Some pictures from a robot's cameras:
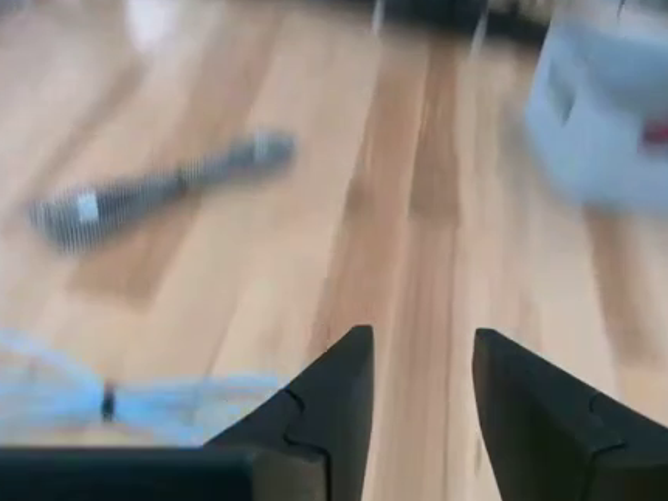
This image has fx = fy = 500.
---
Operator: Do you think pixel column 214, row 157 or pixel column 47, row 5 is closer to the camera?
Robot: Should be pixel column 214, row 157.
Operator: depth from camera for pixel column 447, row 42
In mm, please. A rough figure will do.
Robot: Around 532 millimetres.
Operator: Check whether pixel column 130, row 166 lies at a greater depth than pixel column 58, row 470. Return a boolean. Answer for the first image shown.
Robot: true
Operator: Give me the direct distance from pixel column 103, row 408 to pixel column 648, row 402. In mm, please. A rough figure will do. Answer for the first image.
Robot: Approximately 283 millimetres.
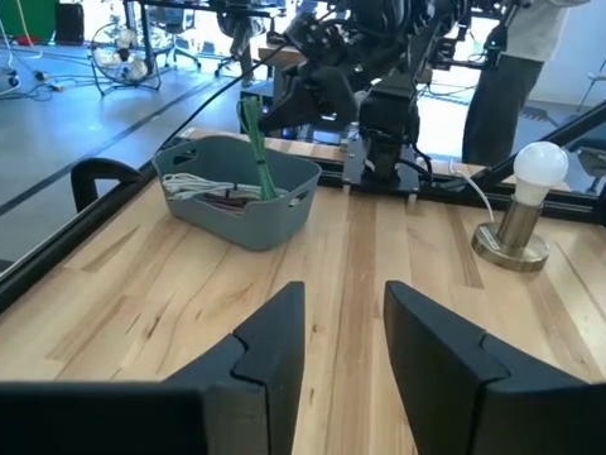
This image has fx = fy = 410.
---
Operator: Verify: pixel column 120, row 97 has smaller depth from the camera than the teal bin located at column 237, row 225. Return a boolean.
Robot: false
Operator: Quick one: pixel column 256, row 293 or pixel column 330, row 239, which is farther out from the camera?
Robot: Farther: pixel column 330, row 239
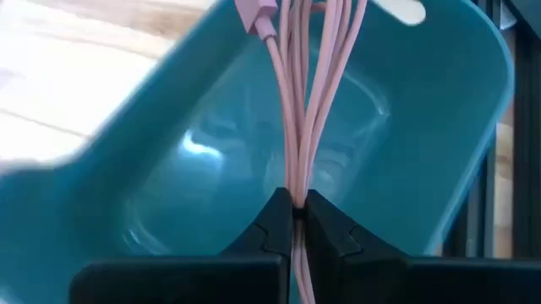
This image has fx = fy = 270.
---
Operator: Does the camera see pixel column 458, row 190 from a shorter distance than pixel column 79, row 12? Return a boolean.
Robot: true
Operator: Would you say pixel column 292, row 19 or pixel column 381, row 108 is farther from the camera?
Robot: Probably pixel column 381, row 108.
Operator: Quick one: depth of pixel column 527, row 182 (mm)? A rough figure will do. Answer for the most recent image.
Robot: I'd say 187 millimetres.
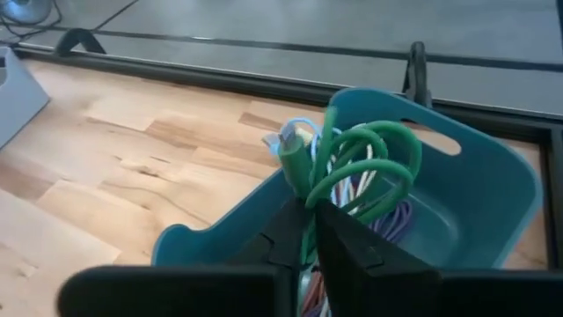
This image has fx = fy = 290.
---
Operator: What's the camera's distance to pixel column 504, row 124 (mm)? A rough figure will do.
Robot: The depth is 235 millimetres.
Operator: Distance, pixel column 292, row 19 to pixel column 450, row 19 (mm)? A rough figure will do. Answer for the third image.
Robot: About 83 millimetres, straight-line.
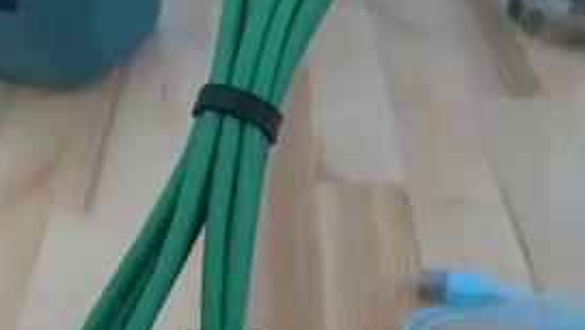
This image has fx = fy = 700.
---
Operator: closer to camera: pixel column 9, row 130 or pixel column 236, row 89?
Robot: Pixel column 236, row 89 is nearer the lens.
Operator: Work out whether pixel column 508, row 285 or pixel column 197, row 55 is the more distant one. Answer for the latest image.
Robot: Pixel column 197, row 55.
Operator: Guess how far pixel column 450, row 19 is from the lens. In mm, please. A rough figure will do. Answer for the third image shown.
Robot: Roughly 128 millimetres from the viewpoint.
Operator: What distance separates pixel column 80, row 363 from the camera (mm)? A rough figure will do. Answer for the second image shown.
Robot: Around 354 millimetres.
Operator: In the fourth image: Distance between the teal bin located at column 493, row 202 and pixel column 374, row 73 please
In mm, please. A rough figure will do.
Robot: ~1633 millimetres
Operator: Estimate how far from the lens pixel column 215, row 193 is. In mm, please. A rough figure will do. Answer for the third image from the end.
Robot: Pixel column 215, row 193 sits about 167 millimetres away.
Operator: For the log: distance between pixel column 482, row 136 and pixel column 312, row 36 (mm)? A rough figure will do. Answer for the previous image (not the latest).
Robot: I get 2088 millimetres.
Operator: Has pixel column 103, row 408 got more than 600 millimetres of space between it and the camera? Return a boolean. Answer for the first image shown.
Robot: false
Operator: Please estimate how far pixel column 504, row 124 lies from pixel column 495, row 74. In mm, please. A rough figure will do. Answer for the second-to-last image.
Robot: Close to 1599 millimetres.
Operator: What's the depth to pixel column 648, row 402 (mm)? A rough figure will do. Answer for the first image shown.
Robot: Depth: 268 millimetres.
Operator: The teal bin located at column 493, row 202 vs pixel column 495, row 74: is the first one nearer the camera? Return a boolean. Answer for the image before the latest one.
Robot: true
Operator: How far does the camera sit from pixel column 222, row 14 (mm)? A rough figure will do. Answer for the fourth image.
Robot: Maybe 2647 millimetres.
